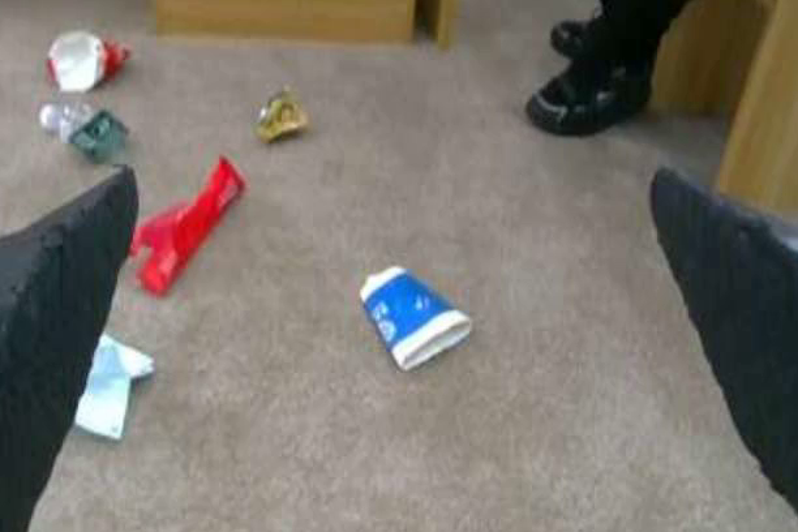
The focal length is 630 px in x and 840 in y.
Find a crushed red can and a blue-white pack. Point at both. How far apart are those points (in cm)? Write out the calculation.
Crushed red can: pixel (85, 60), depth ~ 114.8 cm
Blue-white pack: pixel (416, 324), depth ~ 76.5 cm
Gap across the image ~ 64.0 cm
Depth gap = 114.8 - 76.5 = 38.3 cm
Straight-line distance = sqrt(gap across the image**2 + depth gap**2) = sqrt(64.0**2 + 38.3**2) = 74.6 cm
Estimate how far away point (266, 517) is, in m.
0.598
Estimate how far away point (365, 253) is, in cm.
89.0
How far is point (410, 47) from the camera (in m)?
1.437
